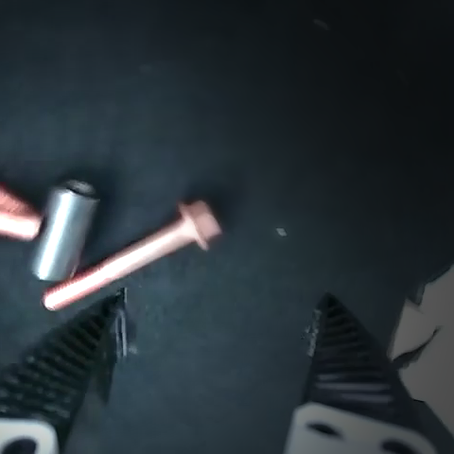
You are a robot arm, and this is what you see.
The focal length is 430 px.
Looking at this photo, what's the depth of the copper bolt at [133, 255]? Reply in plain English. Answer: The distance from the camera to the copper bolt at [133, 255] comes out to 177 millimeters.
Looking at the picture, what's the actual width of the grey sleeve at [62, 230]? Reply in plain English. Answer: Width-wise, the grey sleeve at [62, 230] comes in at 16 millimeters.
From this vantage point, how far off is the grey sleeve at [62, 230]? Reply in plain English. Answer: The camera sees the grey sleeve at [62, 230] at a depth of 161 millimeters.
